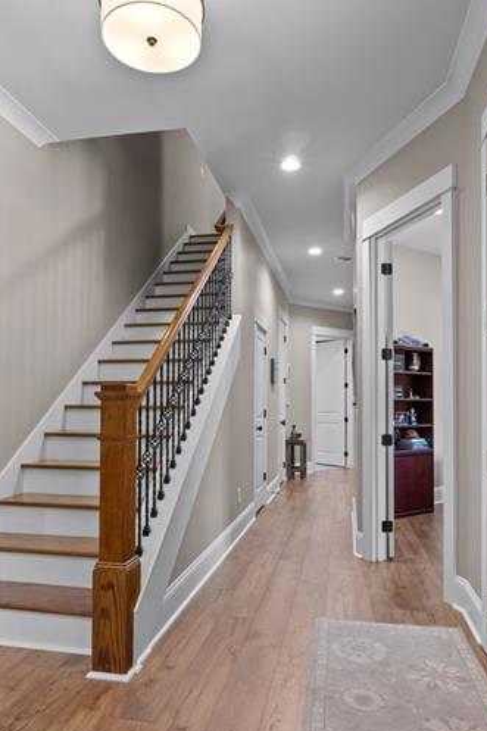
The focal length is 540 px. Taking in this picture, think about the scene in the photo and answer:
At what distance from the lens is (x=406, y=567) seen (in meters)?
3.84

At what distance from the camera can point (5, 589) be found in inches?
106

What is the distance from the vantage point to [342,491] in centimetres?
710

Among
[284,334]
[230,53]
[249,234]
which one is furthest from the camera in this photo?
[284,334]

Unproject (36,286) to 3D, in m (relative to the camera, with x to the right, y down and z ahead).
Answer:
(-1.35, -0.52, 3.55)

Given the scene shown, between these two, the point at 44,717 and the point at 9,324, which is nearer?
the point at 44,717

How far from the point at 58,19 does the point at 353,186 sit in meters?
2.70

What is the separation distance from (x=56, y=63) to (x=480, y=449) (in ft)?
9.50

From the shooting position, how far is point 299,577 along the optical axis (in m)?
3.61

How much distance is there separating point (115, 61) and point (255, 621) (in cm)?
298

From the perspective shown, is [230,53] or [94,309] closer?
[230,53]

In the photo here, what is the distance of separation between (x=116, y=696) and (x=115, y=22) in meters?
2.52

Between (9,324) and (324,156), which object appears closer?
(9,324)

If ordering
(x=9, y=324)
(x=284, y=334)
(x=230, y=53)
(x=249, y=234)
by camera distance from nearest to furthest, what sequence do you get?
(x=230, y=53)
(x=9, y=324)
(x=249, y=234)
(x=284, y=334)

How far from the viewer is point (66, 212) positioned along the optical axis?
3.93m

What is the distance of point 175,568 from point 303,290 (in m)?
6.41

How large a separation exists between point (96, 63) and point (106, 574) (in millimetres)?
2483

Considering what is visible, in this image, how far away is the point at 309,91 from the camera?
3.08 metres

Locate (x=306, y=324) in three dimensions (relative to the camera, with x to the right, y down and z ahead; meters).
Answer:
(1.10, -0.71, 9.35)

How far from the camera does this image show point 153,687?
7.08 feet

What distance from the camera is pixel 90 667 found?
7.59 feet

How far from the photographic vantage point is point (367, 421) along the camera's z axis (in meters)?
4.05

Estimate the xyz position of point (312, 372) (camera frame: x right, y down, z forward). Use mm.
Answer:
(1202, 131, 9374)
